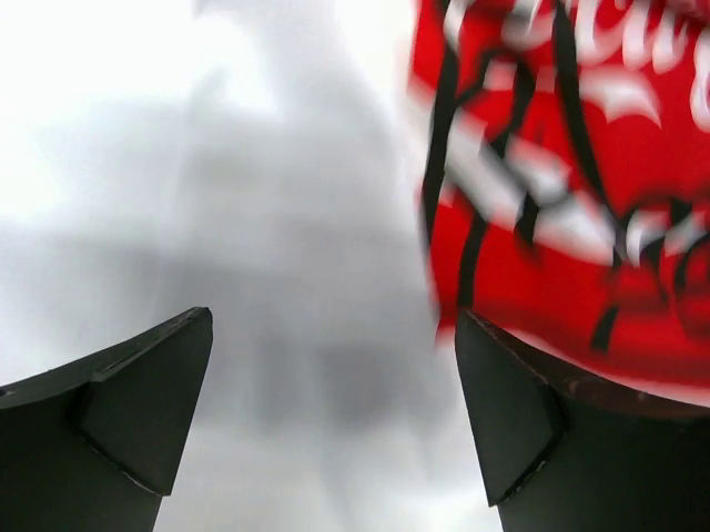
> Please tell me the depth of point 397,243 as seen from the camera. (in centimeters)
17.6 cm
> Out of point 685,409 and point 365,29, which one is the farther away?
point 365,29
> the depth at point 676,62 in centimeters?
16.2 cm
> Estimate depth: point 447,220. (in centimeters)
17.5 cm
> camera to point 434,320 longer than camera to point 506,109?
yes
> Find the real distance, not the image one, between point 506,109 and point 676,62. (in centimeters)
6.6 cm
> So how far is point 685,409 from point 397,243 in centimeters?
12.1 cm
